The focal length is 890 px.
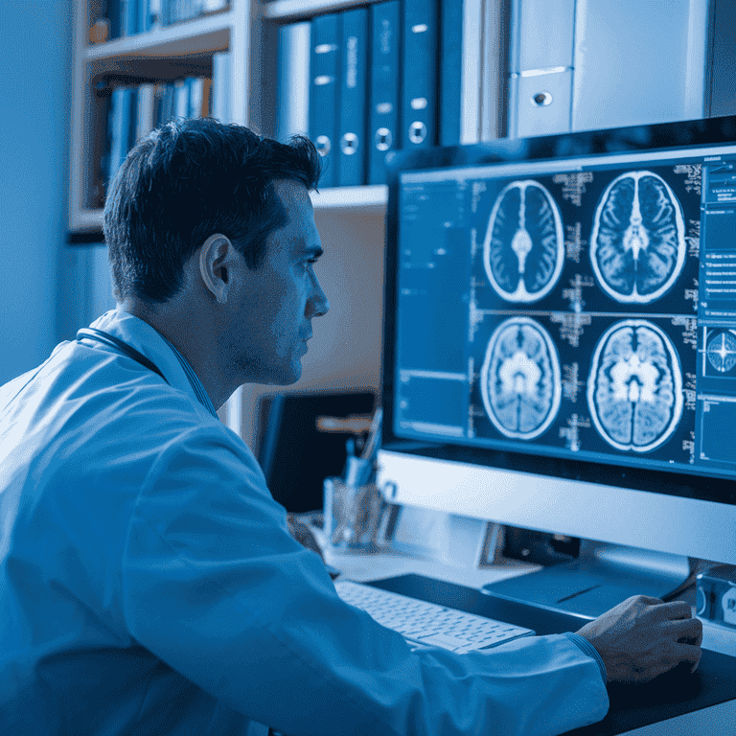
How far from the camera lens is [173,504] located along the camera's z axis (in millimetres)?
636

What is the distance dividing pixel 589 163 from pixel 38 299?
139 centimetres

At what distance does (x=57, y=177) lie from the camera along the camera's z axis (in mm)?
2045

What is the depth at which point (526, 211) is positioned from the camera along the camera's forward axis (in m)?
1.20

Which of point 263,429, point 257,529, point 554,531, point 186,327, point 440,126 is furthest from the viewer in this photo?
point 263,429

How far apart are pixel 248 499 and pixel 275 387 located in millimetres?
1039

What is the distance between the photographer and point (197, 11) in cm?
176

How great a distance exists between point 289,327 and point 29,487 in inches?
12.3

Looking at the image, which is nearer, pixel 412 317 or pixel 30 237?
pixel 412 317

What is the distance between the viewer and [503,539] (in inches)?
54.3

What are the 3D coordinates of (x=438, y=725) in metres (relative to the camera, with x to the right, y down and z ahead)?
(0.05, 0.27, 0.68)

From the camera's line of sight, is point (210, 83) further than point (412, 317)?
Yes

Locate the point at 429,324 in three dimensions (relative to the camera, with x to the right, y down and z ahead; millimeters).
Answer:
(91, -64, 1312)

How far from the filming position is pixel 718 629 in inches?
41.4

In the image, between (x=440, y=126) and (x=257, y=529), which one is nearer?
(x=257, y=529)

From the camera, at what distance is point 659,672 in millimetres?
842

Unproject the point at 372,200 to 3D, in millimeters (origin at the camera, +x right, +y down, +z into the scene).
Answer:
(7, -276, 1466)

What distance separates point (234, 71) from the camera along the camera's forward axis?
164 centimetres

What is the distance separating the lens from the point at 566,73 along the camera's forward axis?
1.25 metres

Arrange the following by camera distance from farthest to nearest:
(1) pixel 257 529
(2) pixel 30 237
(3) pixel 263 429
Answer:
(2) pixel 30 237 > (3) pixel 263 429 > (1) pixel 257 529

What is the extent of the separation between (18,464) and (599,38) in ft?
3.10

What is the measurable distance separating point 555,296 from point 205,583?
69cm

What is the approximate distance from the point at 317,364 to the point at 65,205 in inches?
30.4
